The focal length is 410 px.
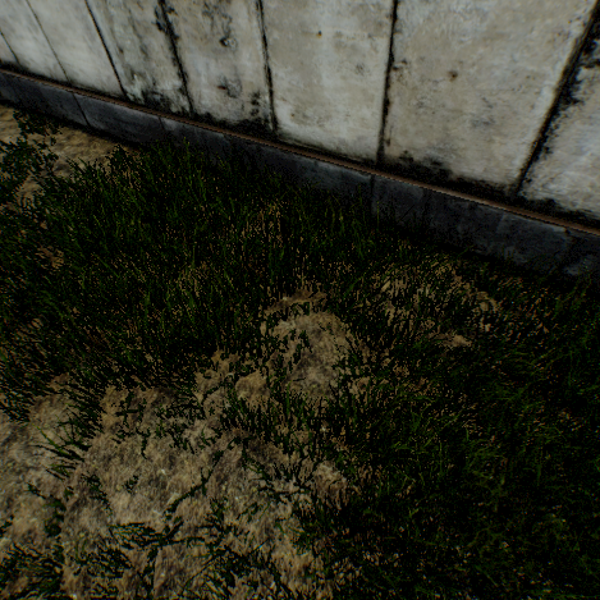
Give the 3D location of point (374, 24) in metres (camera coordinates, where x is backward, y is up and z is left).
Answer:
(-3.13, 2.15, -0.57)

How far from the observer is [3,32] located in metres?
5.58

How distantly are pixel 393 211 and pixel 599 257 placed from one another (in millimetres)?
1788

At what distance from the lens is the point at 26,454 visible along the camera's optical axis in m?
3.60

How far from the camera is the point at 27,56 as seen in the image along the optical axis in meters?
5.74

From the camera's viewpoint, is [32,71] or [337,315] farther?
[32,71]

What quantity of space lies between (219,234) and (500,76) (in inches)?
126

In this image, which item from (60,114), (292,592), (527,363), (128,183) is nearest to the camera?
(292,592)

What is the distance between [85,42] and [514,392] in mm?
6130

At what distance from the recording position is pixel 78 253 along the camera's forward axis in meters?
4.45

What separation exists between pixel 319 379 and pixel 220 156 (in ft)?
10.4

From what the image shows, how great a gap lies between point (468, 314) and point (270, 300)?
1912mm

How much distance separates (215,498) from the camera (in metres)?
3.35

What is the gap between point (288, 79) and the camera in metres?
3.88

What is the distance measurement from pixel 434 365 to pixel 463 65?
2.37 m

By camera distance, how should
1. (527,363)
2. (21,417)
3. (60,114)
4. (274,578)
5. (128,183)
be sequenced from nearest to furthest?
1. (274,578)
2. (527,363)
3. (21,417)
4. (128,183)
5. (60,114)

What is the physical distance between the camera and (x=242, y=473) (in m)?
3.44

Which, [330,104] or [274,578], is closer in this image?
[274,578]

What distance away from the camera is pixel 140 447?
359cm

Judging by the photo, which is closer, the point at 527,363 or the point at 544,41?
the point at 544,41

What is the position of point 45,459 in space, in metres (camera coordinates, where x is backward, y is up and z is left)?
(-3.57, -1.43, 2.29)

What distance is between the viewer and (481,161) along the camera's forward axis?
3.60 meters

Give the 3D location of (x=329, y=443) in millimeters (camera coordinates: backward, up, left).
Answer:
(-3275, -1101, -213)
